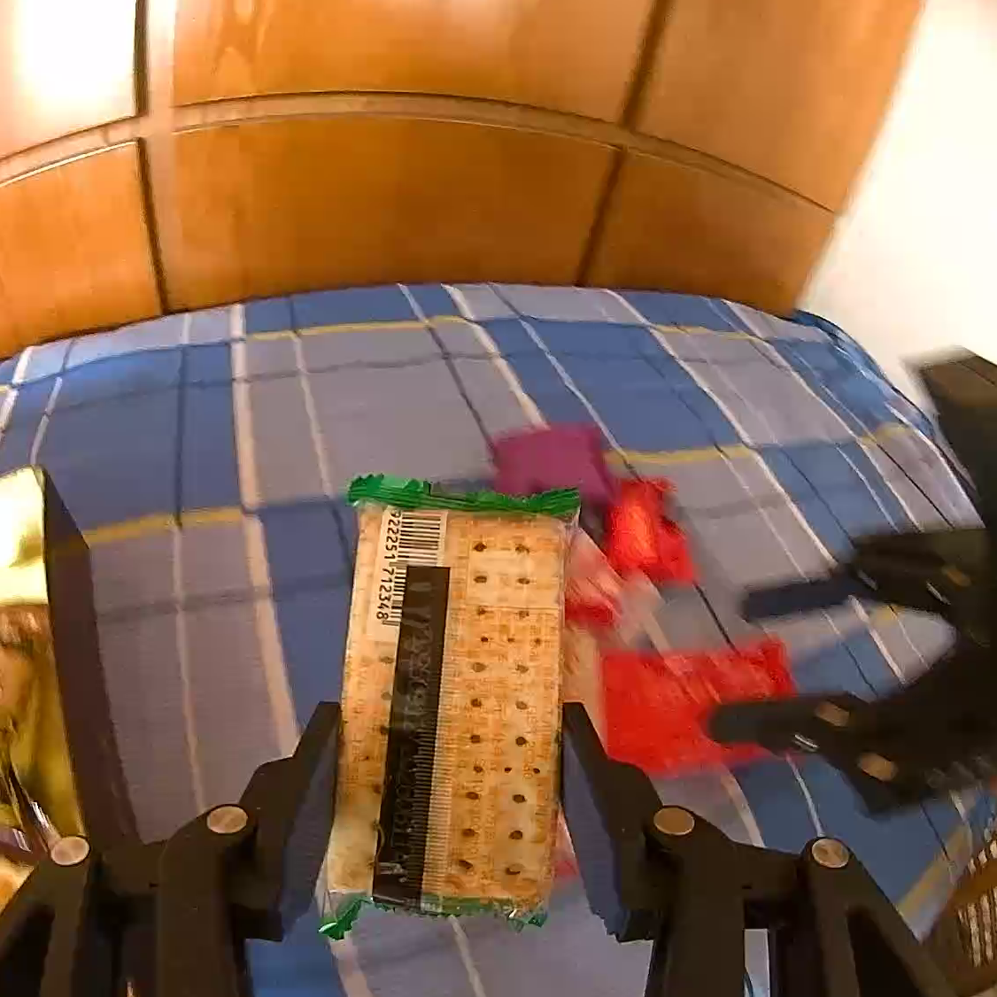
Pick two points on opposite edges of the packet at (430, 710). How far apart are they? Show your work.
True span ≈ 4.7 cm
Opposite edges: (342, 705), (559, 718)
Span in the image = √((559 - 342)² + (718 - 705)²) = 217 px
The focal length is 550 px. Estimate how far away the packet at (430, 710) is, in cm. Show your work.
Depth = focal length · true span / span in the image = 550 · 4.7 / 217 = 11.9 cm
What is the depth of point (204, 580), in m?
0.23
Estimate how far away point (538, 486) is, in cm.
27.3
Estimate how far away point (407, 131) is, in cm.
31.5
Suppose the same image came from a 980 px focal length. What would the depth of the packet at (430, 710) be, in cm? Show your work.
Depth = focal length · true span / span in the image = 980 · 4.7 / 217 = 21.2 cm
